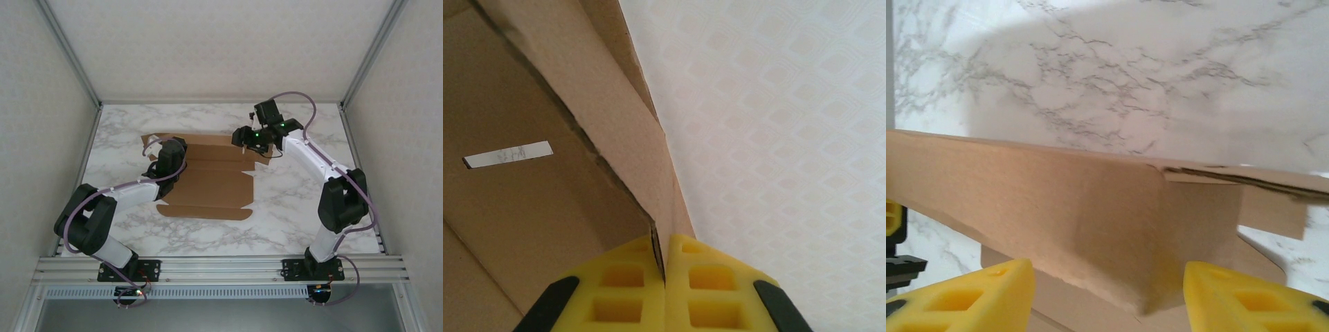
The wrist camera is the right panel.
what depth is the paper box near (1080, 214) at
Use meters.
About 0.099 meters.

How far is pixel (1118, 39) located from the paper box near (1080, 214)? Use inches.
Estimated: 9.0 inches.

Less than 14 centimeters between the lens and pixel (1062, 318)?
no

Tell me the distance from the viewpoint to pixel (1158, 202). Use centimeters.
8.3 centimeters or so.

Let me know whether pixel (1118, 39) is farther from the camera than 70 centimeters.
no

